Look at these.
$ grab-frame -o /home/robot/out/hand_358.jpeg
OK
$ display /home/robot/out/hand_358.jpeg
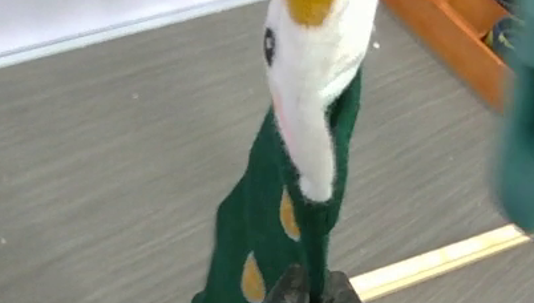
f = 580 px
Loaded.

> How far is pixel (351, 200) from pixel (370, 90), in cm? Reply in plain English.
That's roughly 14.8 centimetres.
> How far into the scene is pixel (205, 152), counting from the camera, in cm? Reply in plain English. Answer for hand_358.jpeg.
Close to 51.8 centimetres.
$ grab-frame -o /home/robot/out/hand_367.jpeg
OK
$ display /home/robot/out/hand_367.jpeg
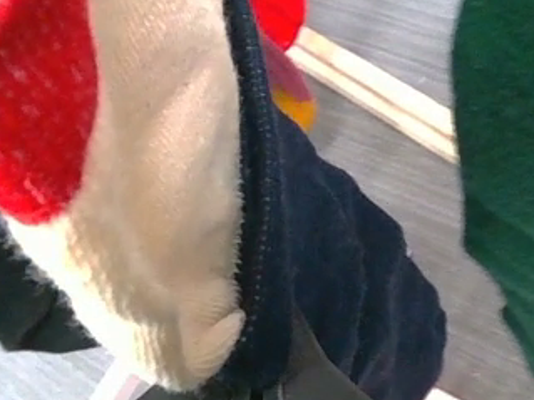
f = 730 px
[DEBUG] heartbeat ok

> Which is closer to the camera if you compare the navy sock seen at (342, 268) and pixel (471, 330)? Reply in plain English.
The navy sock seen at (342, 268), by the look of it.
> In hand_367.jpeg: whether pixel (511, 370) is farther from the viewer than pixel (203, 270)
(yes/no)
yes
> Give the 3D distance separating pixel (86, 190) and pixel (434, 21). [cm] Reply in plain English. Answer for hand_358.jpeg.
I'd say 43.6 centimetres.
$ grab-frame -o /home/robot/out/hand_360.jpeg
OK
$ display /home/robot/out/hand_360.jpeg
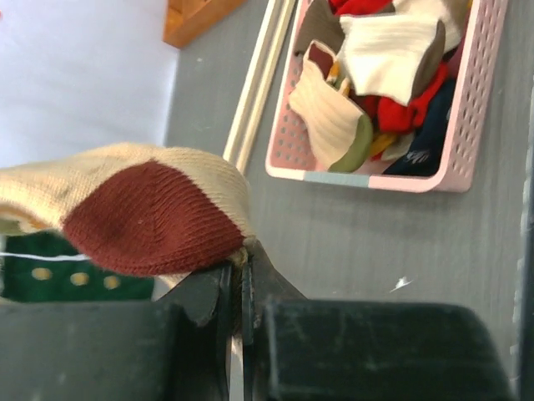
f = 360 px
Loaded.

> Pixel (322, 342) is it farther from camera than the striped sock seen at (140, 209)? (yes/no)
no
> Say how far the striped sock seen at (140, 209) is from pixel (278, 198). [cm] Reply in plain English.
They're about 42.2 centimetres apart.
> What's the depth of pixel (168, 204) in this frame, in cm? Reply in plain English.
Estimated at 11.6 centimetres.
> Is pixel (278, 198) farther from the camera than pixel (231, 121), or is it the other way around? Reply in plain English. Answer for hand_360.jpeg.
Pixel (231, 121) is more distant.
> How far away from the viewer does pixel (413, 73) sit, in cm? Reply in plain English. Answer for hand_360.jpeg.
It's about 33.4 centimetres away.
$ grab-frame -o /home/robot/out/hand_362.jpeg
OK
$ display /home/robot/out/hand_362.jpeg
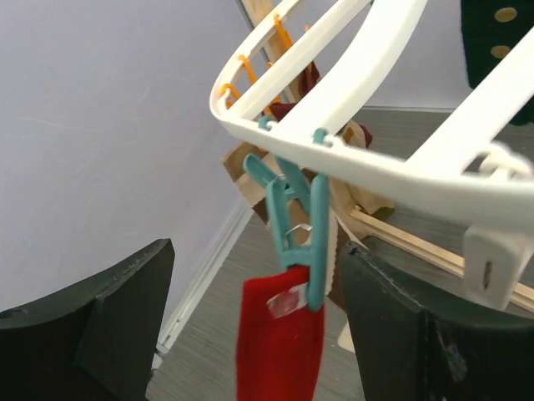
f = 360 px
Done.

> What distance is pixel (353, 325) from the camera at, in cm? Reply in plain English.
Estimated at 12.8 centimetres.
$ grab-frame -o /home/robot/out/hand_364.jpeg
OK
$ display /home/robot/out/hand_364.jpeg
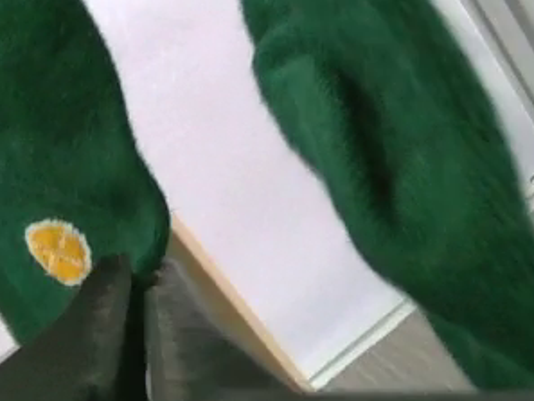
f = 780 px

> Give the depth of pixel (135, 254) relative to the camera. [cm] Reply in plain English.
It's roughly 14.6 centimetres from the lens.
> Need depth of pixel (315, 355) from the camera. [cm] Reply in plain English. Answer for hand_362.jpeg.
Its depth is about 15.4 centimetres.
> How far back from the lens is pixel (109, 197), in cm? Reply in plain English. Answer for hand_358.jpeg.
46.9 centimetres, roughly.
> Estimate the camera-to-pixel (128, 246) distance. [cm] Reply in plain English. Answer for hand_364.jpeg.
The depth is 14.7 centimetres.
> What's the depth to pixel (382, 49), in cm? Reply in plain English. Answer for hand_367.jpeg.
The depth is 50.9 centimetres.
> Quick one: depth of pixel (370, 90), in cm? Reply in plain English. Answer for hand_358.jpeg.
It's 61.9 centimetres away.
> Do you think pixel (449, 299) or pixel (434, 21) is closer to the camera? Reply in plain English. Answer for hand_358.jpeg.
Going with pixel (449, 299).
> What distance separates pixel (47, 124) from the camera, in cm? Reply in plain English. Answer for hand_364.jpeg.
Somewhere near 14.3 centimetres.
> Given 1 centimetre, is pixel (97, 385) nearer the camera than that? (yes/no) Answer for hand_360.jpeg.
no
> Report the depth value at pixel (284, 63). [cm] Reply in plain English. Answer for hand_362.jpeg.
It's roughly 23.6 centimetres from the lens.
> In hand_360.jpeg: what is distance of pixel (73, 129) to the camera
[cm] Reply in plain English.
The camera is 72.4 centimetres from pixel (73, 129).
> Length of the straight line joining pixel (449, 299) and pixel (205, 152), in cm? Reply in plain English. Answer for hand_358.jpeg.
The distance is about 25.2 centimetres.
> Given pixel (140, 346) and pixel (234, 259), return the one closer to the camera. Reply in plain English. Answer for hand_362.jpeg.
Should be pixel (140, 346).
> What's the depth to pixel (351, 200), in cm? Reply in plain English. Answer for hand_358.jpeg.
52.4 centimetres.
